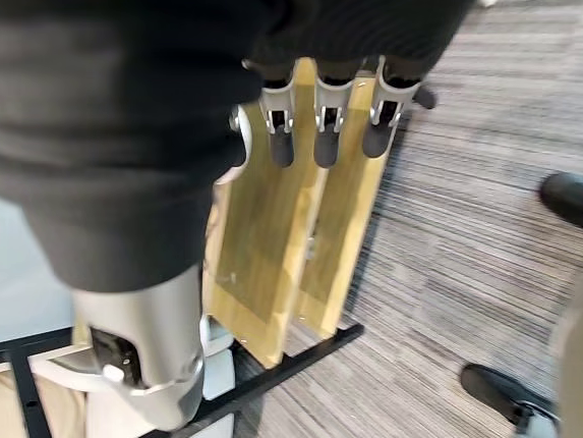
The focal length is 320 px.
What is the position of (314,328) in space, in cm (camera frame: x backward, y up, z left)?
(-73.7, -25.0, -5.2)

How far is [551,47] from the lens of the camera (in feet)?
1.799

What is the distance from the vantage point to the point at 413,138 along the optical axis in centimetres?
69.5

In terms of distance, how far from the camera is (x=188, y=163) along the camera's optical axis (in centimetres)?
5.2

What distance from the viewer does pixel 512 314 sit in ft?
1.929

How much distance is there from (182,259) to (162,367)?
29mm

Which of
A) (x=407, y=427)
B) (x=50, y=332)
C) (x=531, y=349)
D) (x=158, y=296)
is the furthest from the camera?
(x=407, y=427)

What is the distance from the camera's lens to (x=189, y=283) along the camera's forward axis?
65mm

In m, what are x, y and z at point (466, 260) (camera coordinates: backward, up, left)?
(-0.633, -0.078, -0.327)

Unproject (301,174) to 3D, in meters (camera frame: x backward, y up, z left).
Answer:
(-0.531, 0.073, -0.016)

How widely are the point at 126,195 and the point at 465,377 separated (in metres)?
0.731

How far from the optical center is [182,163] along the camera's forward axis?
0.168 feet

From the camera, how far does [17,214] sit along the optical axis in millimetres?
412

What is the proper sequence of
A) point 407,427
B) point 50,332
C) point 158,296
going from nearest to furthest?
point 158,296 < point 50,332 < point 407,427

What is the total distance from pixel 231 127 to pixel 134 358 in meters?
0.052

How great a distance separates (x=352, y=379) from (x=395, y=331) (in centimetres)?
18.0

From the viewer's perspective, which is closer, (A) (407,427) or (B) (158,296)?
(B) (158,296)

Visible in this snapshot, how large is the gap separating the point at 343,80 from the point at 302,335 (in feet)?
2.786

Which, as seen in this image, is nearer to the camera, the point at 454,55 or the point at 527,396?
the point at 527,396

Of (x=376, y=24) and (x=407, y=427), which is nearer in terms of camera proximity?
(x=376, y=24)

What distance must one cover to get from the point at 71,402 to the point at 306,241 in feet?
2.912

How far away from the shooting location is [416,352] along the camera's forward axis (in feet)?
2.279

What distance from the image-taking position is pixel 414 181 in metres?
0.694
